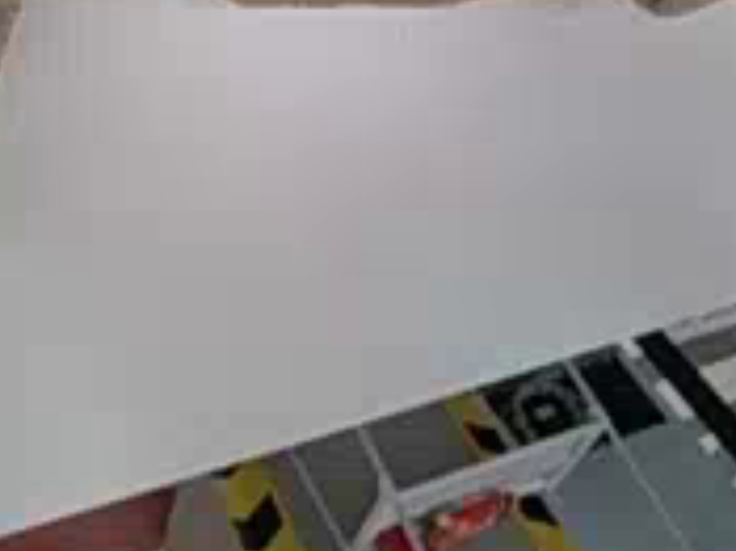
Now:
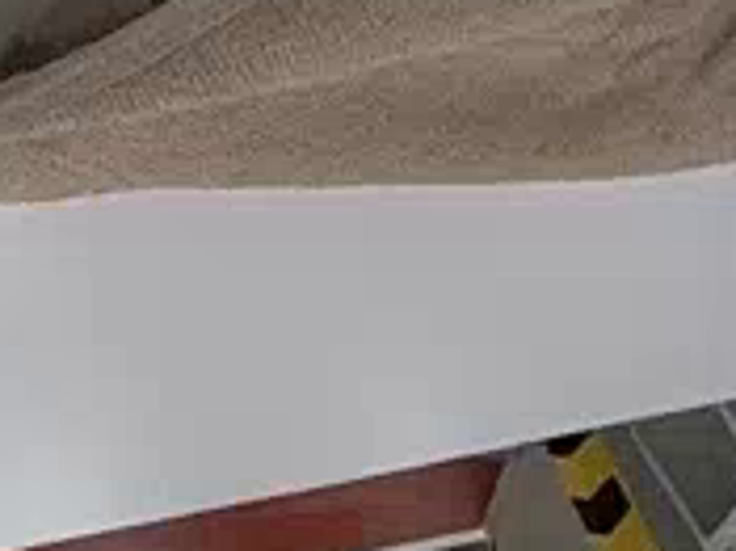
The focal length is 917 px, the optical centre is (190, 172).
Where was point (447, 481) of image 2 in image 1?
[127, 513]
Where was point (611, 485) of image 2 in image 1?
[268, 503]
